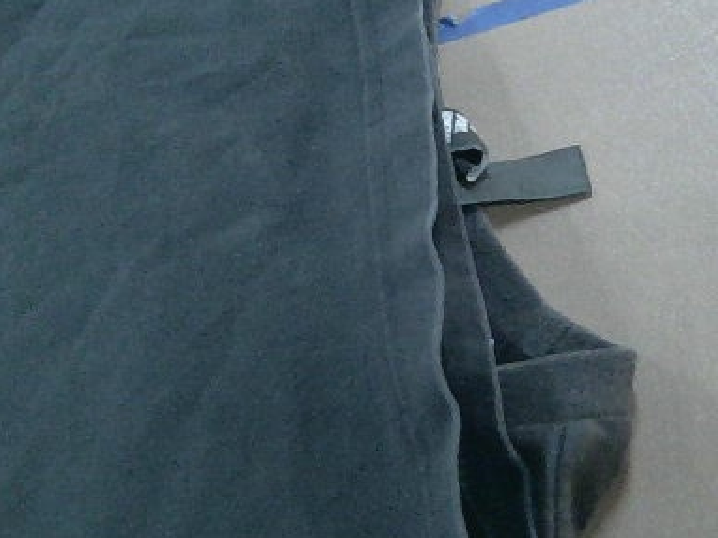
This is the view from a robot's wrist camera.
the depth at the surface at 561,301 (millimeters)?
Maybe 212 mm.
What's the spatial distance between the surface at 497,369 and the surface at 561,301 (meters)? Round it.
About 0.03 m.
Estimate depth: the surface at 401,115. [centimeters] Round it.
24 cm.
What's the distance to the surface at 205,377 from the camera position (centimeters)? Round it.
Estimated at 23 cm.
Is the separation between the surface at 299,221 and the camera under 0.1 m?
no
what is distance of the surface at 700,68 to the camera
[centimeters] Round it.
Approximately 23 cm.
